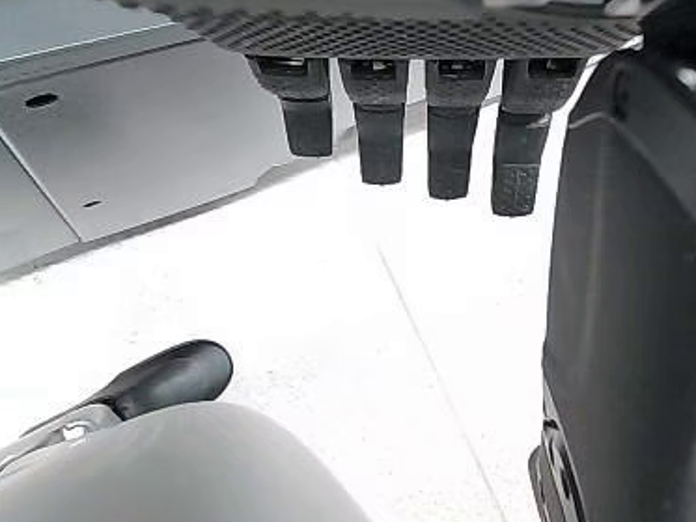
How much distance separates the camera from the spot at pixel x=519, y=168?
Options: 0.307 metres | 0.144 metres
0.144 metres
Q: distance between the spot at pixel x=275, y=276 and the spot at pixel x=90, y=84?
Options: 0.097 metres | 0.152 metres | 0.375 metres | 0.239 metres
0.375 metres
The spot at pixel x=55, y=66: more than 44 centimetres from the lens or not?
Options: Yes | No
No
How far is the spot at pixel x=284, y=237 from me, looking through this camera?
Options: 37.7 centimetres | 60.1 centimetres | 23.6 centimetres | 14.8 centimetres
60.1 centimetres
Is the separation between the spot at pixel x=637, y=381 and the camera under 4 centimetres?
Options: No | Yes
No
